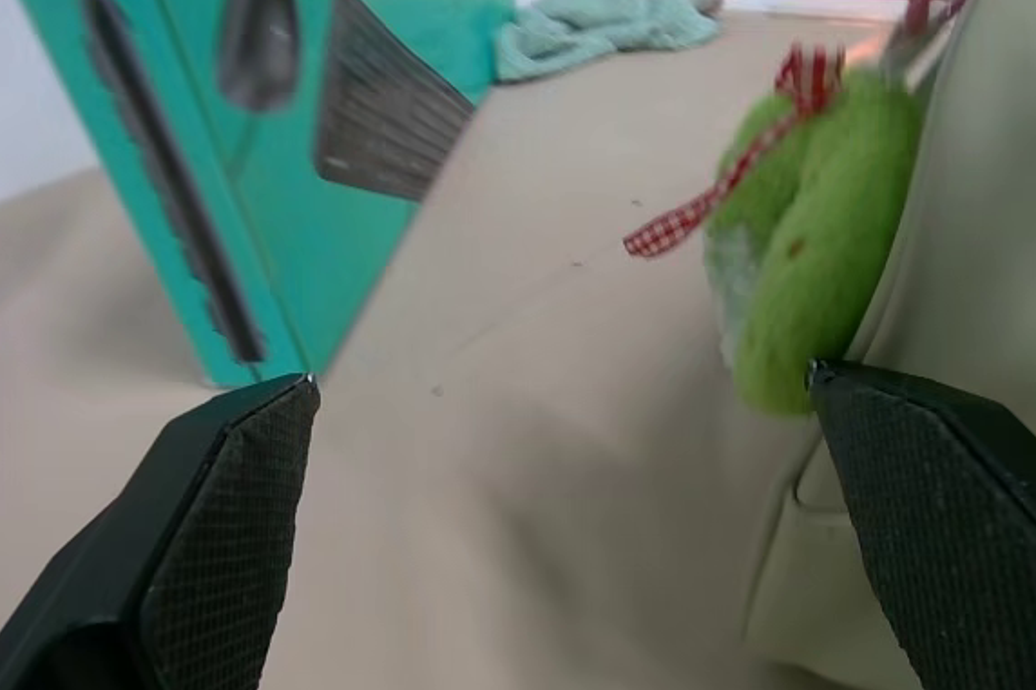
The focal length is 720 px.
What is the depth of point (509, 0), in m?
0.626
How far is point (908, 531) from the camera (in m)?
0.077
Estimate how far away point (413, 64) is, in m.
0.394
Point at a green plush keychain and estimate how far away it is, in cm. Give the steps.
Position in the image: (805, 203)
Edge pixels: (721, 321), (915, 101)
Span in the image = √((915 - 721)² + (321 - 101)²) = 293 px
Real span ≈ 4.4 cm
Distance from the camera = focal length · real span / span in the image = 720 · 4.4 / 293 = 10.8 cm
